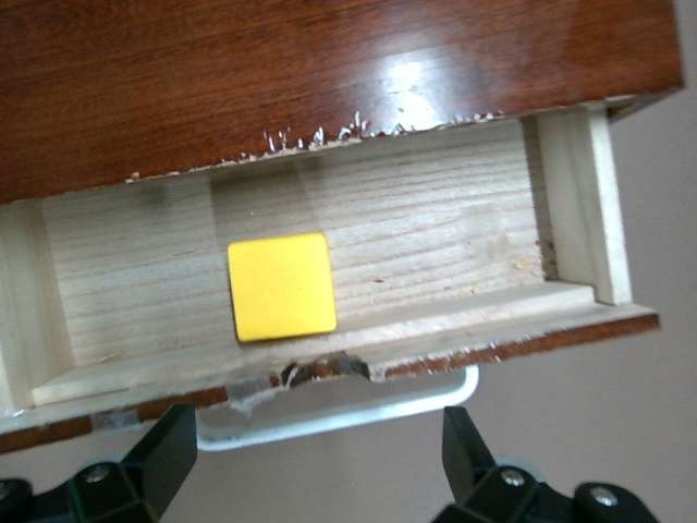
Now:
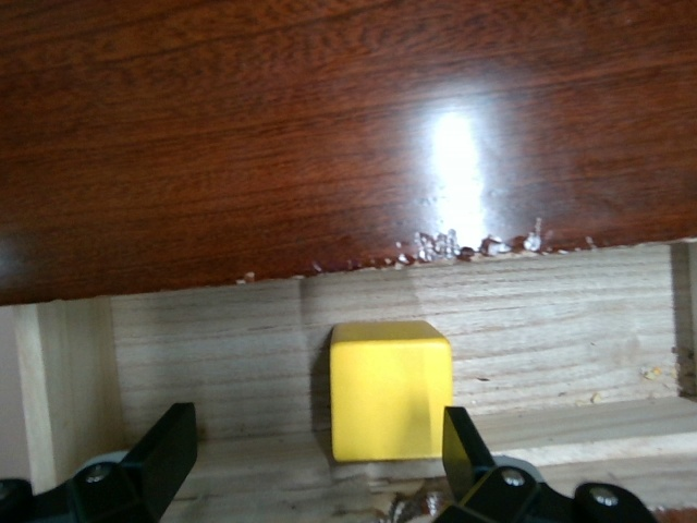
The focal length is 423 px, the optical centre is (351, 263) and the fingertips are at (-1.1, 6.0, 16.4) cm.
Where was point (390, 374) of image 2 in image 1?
[278, 265]
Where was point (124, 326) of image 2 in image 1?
[63, 262]
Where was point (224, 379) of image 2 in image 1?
[156, 300]
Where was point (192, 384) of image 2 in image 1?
[128, 307]
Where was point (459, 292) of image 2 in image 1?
[350, 208]
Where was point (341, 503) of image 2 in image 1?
[244, 371]
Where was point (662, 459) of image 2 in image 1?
[512, 319]
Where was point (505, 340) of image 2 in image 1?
[394, 246]
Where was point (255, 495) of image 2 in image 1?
[177, 376]
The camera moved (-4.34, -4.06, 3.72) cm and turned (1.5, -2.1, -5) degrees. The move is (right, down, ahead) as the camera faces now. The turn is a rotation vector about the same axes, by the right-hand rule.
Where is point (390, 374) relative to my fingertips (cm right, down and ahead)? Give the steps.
Same point in image 1: (278, 265)
Lens distortion: small
Corrected for the turn = (278, 265) rotated by (-1.5, 2.1, 5) degrees = (293, 270)
Shift in y = 270 − 374 = -104 px
Pixels from centre = 270 − 263 = 7 px
Depth = (focal length × move down − pixels from centre × move ahead) / shift = (423 × (-4.06) − 7 × 3.72) / (-104) = (-1717.38 − 26.04) / (-104) = -1743.42 / (-104) = 16.8 cm
Right of the camera = (x − centre x) × depth / focal length = (390 − 351) × 16.8 / 423 = 1.5 cm
Down from the camera = (y − centre y) × depth / focal length = (374 − 263) × 16.8 / 423 = 4.4 cm
From the fingertips = (right, down, depth) − fingertips = (1.5, 4.4, 16.8) − (-1.1, 6.0, 16.4) = (2.6, -1.6, 0.4) cm
Is that point where the fingertips would close? maybe
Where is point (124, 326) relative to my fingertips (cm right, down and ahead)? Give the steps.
Same point in image 1: (63, 262)
Lens distortion: small
Corrected for the turn = (63, 262) rotated by (-1.5, 2.1, 5) degrees = (86, 249)
Shift in y = 249 − 326 = -77 px
Pixels from centre = 249 − 263 = -14 px
Depth = (focal length × move down − pixels from centre × move ahead) / shift = (423 × (-4.06) − (-14) × 3.72) / (-77) = (-1717.38 − (-52.08)) / (-77) = -1665.3 / (-77) = 21.6 cm
Right of the camera = (x − centre x) × depth / focal length = (124 − 351) × 21.6 / 423 = -11.6 cm
Down from the camera = (y − centre y) × depth / focal length = (326 − 263) × 21.6 / 423 = 3.2 cm
From the fingertips = (right, down, depth) − fingertips = (-11.6, 3.2, 21.6) − (-1.1, 6.0, 16.4) = (-10.5, -2.8, 5.2) cm
Is that point where the fingertips would close? no
